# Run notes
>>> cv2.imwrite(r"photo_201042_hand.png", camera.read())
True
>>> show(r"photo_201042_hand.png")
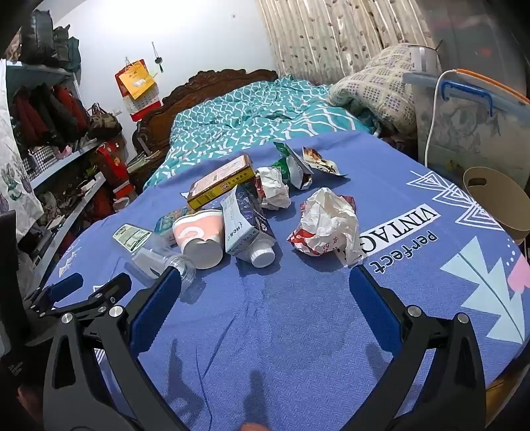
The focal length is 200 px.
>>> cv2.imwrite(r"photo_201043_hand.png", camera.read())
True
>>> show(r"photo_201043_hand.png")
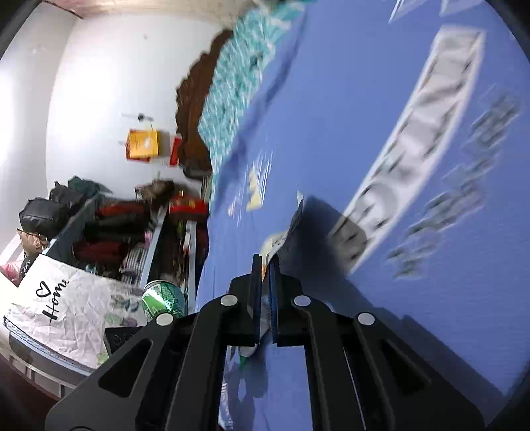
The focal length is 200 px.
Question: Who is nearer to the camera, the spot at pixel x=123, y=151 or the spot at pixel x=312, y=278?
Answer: The spot at pixel x=312, y=278.

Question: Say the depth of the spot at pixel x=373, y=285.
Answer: 3.9 inches.

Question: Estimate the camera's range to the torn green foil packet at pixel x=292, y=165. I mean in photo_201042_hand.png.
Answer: 13.4 inches.

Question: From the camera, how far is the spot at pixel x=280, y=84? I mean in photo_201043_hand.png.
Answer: 13.8 inches.

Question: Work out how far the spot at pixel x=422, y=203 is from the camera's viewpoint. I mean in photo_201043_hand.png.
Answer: 3.1 inches.

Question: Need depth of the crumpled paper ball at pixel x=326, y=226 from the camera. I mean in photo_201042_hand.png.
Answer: 7.8 inches.

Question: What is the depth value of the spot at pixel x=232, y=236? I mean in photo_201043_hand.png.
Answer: 16.6 inches.

